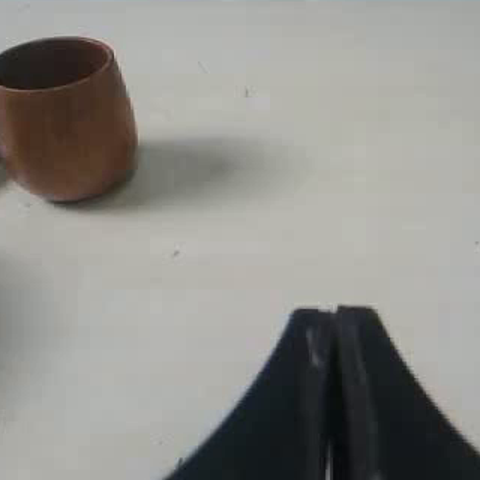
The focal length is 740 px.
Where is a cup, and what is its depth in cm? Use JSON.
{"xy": [60, 110], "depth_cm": 37.9}
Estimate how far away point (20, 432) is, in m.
0.302
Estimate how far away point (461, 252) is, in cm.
38.9
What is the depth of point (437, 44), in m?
0.592
